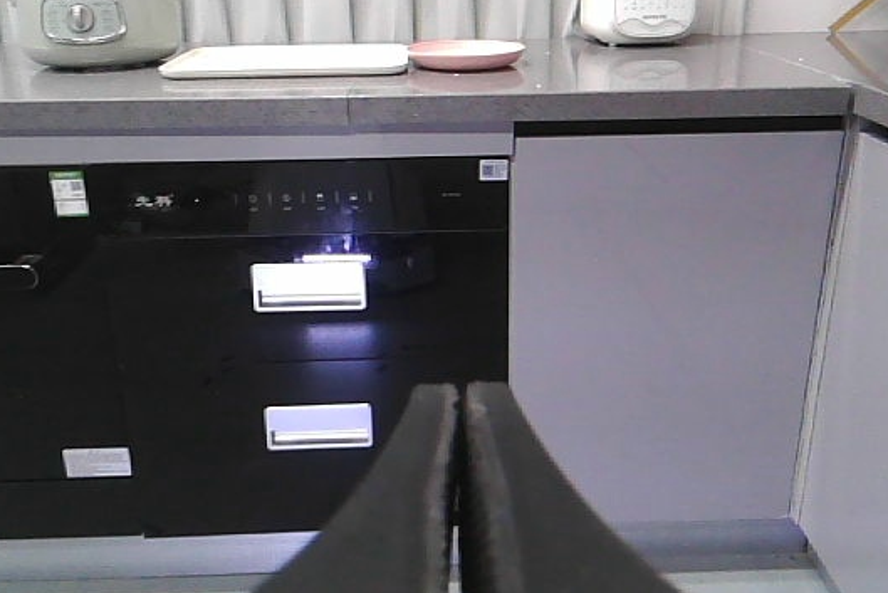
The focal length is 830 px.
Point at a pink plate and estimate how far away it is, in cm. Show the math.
Position in the image: (438, 54)
Opposite edges: (410, 56), (519, 56)
Apparent span = 519 − 410 = 109 px
Physical span ≈ 17.2 cm
Depth = focal length × physical span / apparent span = 830 × 17.2 / 109 = 131.0 cm
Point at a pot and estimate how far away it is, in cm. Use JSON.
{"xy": [96, 20], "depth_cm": 128.8}
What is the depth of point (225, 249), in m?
1.21
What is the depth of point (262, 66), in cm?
130.2
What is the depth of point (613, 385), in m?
1.30
